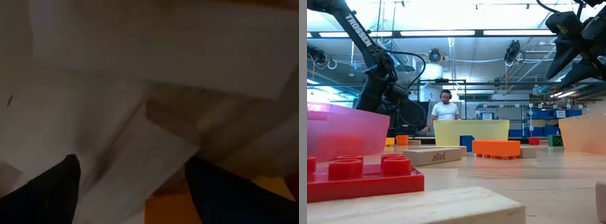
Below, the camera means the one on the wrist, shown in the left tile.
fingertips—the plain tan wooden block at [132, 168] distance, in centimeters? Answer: Something like 0.3 cm.
